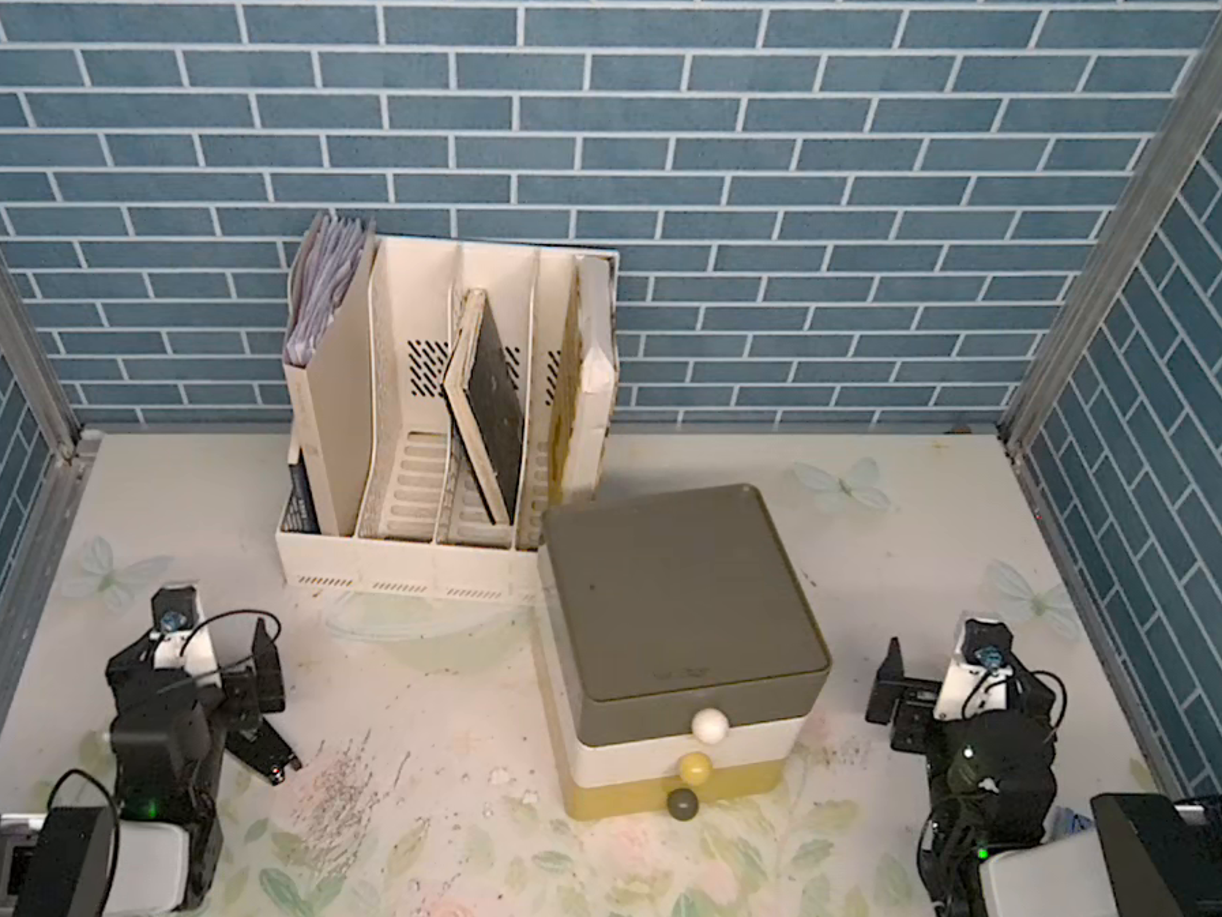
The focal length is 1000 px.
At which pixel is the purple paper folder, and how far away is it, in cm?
(337, 247), 97.5 cm
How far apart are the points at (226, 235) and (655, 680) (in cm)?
65.1
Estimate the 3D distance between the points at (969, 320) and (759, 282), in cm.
25.9
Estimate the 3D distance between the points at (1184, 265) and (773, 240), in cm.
39.3
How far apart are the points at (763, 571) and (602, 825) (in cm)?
27.7
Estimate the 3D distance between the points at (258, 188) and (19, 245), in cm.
27.4
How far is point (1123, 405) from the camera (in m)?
1.079
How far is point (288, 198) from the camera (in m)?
1.028
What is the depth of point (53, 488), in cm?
123.8
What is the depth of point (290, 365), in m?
0.862
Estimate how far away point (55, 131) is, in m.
0.974
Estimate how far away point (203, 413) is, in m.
1.255
